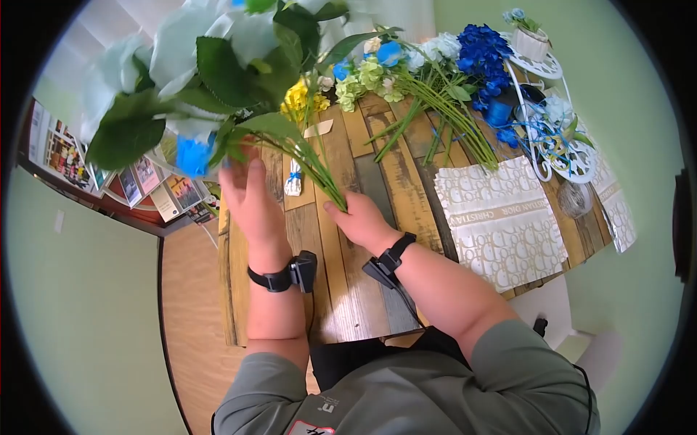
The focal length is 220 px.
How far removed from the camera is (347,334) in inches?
16.50

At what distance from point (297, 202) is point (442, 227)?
0.34 metres

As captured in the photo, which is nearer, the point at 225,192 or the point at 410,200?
the point at 225,192

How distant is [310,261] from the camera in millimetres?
328

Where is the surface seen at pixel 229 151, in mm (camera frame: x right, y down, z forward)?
(-139, -85, 222)

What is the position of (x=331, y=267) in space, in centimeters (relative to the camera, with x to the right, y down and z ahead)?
(-3.7, 8.9, 47.4)

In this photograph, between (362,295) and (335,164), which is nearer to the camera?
(362,295)

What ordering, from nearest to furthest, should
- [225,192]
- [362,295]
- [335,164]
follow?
[225,192] → [362,295] → [335,164]

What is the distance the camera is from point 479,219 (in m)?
0.41

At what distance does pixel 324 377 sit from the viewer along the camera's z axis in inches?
20.71

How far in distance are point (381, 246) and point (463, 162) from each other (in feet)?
0.95

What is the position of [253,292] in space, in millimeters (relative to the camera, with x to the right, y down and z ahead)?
(-154, 108, 326)

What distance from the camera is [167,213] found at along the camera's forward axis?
37.58 inches

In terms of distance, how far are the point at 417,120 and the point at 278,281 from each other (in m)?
0.51

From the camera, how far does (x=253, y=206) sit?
10.11 inches

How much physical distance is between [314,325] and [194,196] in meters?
0.92

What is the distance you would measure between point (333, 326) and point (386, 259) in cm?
19.0

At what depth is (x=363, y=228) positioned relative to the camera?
14.86 inches

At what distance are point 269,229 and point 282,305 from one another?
139mm

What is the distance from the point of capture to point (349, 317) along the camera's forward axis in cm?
43.1

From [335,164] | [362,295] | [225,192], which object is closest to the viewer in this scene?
[225,192]

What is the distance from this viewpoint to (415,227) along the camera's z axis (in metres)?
0.45
